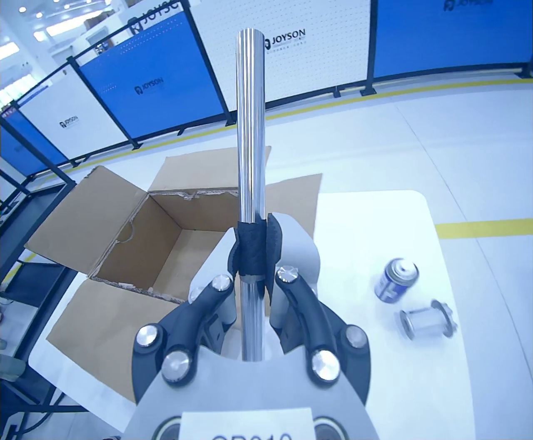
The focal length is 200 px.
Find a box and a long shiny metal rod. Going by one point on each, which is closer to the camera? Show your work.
Box: pixel (134, 240), depth ~ 45.9 cm
Long shiny metal rod: pixel (250, 40), depth ~ 12.3 cm
Depths: 12.3 < 45.9
Answer: long shiny metal rod
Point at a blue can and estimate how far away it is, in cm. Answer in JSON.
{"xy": [400, 274], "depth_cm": 28.6}
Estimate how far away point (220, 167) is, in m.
0.463
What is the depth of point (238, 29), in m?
1.701
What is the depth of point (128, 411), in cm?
36.3
